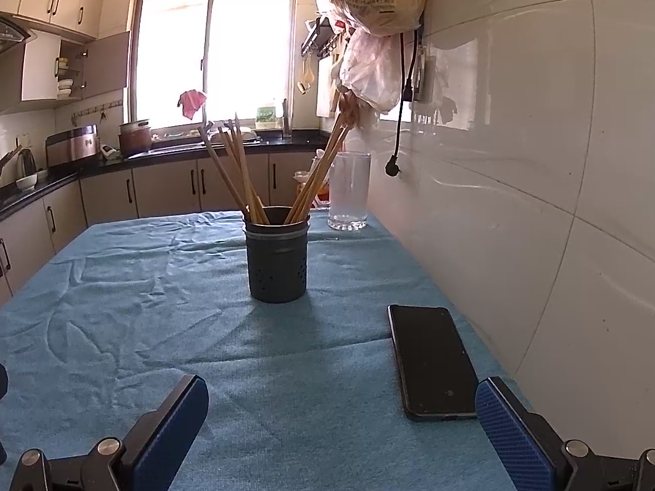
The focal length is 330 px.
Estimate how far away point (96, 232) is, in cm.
58.4
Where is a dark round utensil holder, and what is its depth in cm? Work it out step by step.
Pixel: (275, 246)
Edges: (246, 254), (306, 254)
Span in pixels = 306 - 246 = 60 px
Physical span ≈ 7.1 cm
Depth = focal length × physical span / span in pixels = 330 × 7.1 / 60 = 39.0 cm
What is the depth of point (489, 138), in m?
0.459
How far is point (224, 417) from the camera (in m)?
0.237
